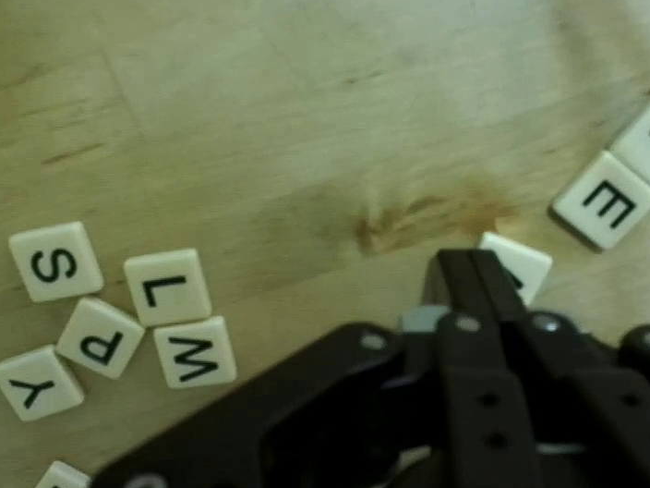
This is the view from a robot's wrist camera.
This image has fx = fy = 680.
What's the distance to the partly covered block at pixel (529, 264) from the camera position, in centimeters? Approx. 17.1 cm
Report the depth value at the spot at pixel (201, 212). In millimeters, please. Approx. 170 mm
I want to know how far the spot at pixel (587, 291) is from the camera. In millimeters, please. Approx. 175 mm
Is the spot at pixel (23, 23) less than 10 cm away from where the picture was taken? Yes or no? No
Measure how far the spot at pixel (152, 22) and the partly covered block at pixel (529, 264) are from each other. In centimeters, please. Approx. 10.8 cm
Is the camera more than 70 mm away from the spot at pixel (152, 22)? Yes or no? Yes
